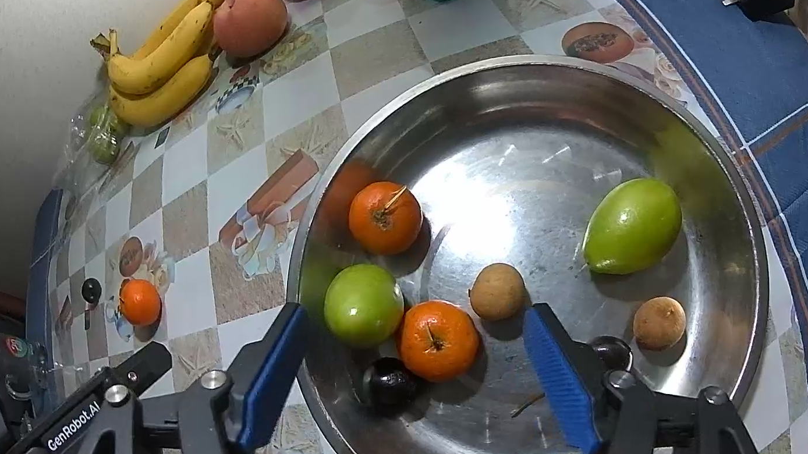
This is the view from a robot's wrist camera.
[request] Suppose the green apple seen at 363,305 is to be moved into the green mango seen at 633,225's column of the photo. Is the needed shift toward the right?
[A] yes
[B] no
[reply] A
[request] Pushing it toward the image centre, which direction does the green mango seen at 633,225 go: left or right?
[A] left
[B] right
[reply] A
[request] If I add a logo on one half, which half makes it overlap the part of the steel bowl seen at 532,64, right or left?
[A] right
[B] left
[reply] A
